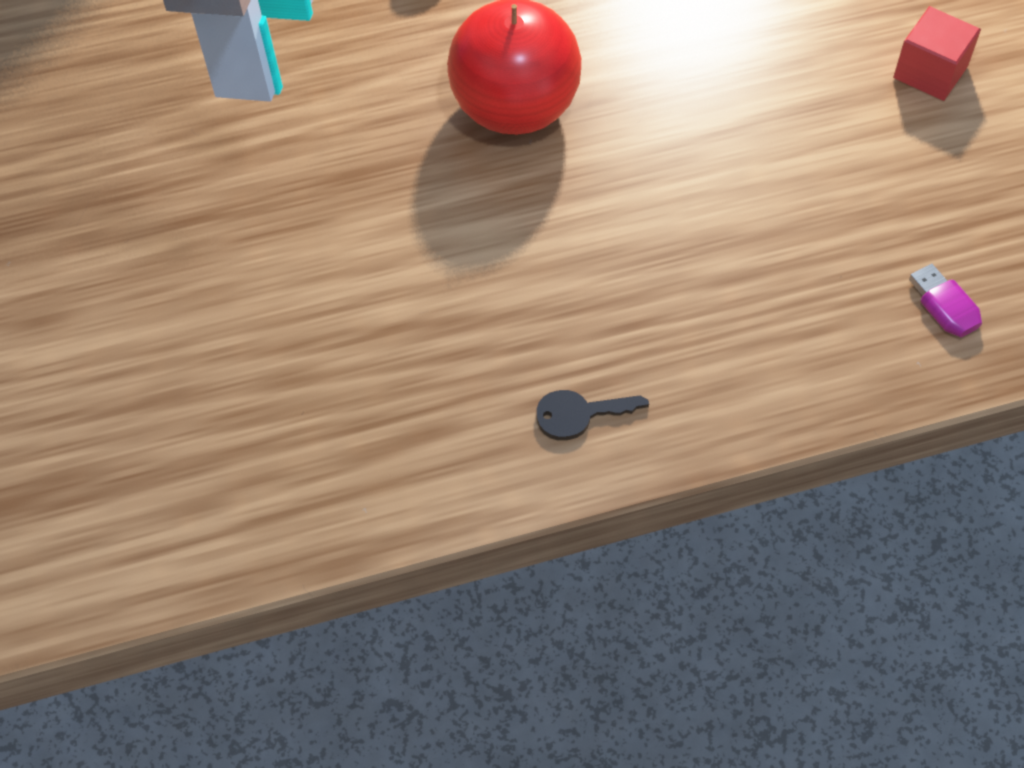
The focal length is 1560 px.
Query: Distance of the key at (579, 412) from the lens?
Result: roughly 66.0 centimetres
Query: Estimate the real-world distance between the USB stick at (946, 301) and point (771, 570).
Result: roughly 99.4 centimetres
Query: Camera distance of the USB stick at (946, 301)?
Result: roughly 68.3 centimetres
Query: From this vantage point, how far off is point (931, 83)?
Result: roughly 74.8 centimetres
